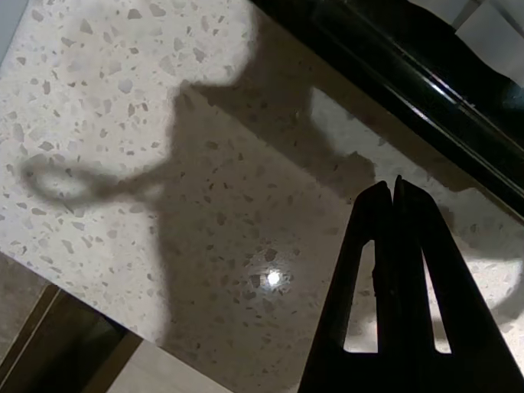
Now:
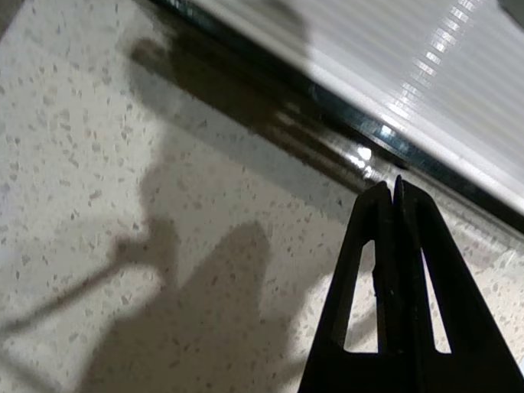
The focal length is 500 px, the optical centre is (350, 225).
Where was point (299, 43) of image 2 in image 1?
out of view
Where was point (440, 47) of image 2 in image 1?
out of view
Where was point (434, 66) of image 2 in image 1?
out of view
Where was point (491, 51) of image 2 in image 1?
out of view
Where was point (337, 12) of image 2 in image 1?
out of view
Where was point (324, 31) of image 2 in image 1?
out of view
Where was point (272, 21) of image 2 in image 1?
out of view
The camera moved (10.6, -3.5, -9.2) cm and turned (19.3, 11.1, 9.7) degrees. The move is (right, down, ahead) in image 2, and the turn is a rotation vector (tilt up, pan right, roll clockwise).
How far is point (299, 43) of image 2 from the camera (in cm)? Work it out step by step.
Same point in image 1: out of view, so can't triangulate
Estimated depth ≈ 18.2 cm
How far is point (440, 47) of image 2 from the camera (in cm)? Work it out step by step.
Same point in image 1: out of view, so can't triangulate
Estimated depth ≈ 19.1 cm
